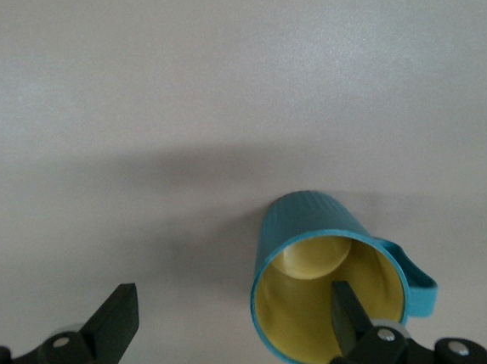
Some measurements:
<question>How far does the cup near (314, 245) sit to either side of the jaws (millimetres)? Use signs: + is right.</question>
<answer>56</answer>
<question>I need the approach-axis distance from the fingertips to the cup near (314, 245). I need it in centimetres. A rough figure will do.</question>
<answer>9</answer>
